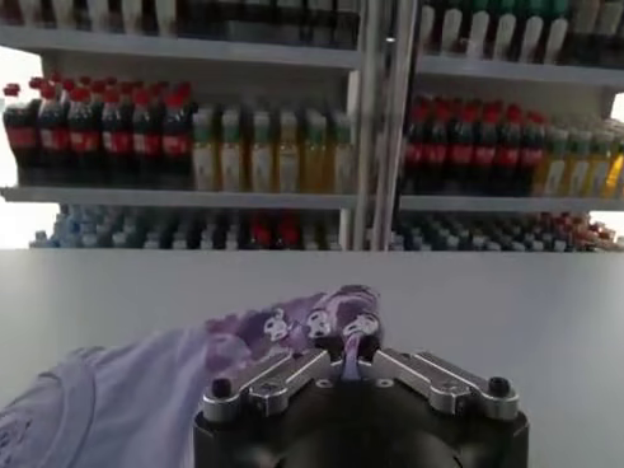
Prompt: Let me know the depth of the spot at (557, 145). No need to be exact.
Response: 1.16 metres

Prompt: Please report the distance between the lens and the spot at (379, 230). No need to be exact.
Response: 1.06 metres

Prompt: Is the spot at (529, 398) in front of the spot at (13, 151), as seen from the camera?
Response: yes

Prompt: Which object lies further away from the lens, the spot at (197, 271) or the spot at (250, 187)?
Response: the spot at (250, 187)

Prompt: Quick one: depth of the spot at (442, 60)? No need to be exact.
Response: 1.07 metres

